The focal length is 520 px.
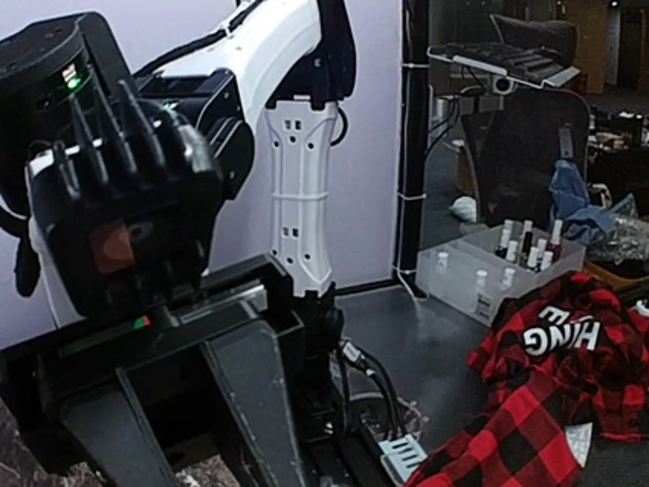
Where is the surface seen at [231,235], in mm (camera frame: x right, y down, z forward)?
(-133, -11, 740)

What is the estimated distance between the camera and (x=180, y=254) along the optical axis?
11.2 cm

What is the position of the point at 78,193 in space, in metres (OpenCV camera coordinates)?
(-0.042, -0.009, 0.083)

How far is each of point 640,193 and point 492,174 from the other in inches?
93.75

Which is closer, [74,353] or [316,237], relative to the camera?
[74,353]

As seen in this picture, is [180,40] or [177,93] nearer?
[177,93]

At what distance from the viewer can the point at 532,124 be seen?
59.40 inches

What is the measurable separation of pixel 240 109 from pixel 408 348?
1.636ft

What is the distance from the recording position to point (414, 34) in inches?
27.96

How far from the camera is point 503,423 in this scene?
491mm

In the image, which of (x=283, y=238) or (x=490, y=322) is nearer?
(x=283, y=238)

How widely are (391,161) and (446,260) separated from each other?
0.174 m

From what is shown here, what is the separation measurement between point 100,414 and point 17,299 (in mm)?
657

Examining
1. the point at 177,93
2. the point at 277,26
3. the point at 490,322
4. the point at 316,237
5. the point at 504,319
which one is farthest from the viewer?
the point at 490,322

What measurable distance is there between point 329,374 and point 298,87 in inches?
12.34

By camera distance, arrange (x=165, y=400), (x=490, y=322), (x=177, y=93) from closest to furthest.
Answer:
(x=165, y=400)
(x=177, y=93)
(x=490, y=322)

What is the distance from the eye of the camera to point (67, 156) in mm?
85

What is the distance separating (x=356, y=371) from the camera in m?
0.648

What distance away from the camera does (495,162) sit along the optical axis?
58.78 inches

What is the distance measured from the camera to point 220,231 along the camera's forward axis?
0.733 meters

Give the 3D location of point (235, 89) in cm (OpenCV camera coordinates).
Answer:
(-4.9, -8.6, 28.2)

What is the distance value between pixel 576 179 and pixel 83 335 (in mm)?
1570

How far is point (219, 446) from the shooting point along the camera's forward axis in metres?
0.161
